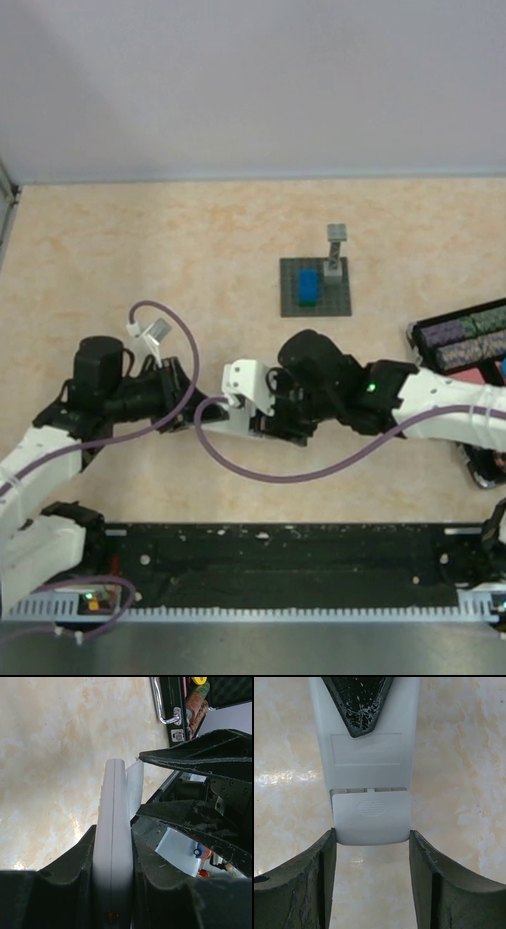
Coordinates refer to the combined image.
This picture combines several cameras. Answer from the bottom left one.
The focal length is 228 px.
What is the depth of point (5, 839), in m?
0.194
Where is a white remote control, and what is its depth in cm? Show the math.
Position in the image: (112, 849)
Opposite edges: (94, 843), (131, 843)
Apparent size = 131 - 94 = 37 px
True size ~ 1.5 cm
Depth = focal length * true size / apparent size = 228 * 1.5 / 37 = 9.2 cm
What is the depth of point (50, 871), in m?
0.081
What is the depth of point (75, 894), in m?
0.061
